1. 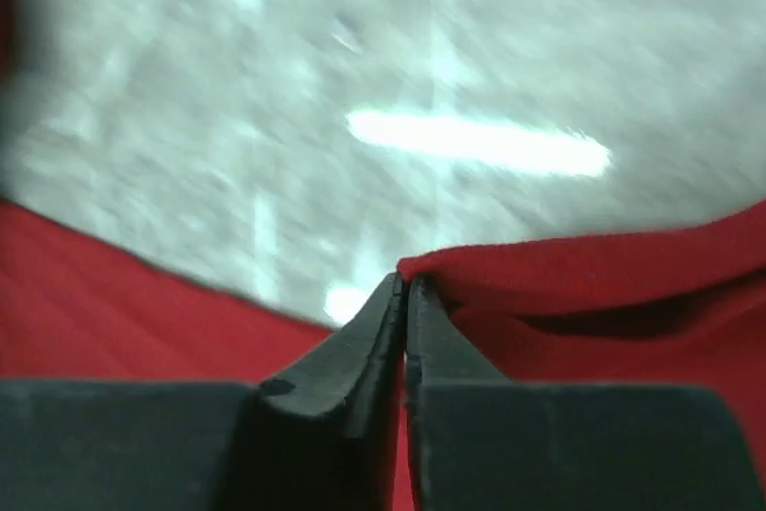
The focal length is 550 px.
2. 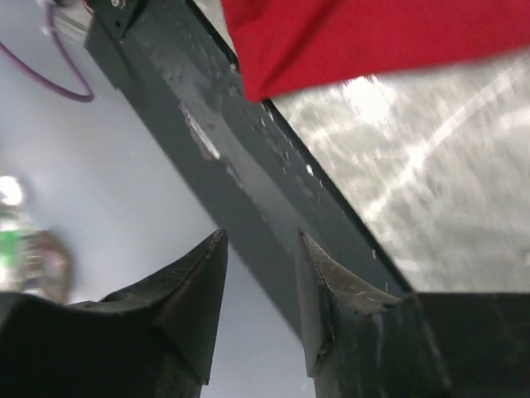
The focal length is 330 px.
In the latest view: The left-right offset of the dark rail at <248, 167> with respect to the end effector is 15 mm to the left.
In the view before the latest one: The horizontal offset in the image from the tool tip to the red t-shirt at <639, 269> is 70 mm to the right.
